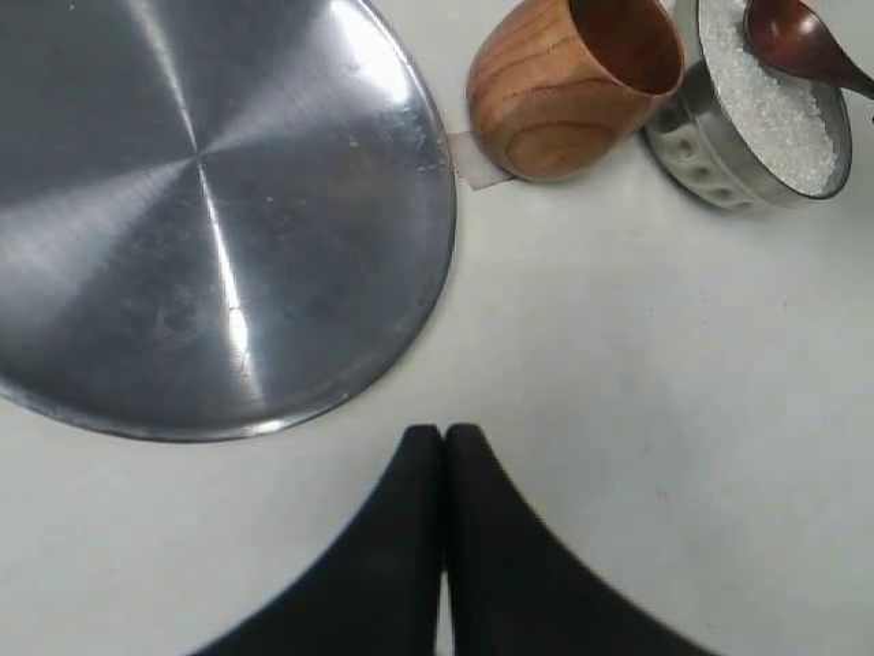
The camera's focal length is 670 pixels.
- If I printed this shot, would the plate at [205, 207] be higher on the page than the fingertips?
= yes
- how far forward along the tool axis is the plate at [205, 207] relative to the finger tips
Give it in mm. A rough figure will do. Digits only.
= 128
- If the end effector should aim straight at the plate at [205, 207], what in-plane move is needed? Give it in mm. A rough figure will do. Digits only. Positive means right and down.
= (-81, -19)
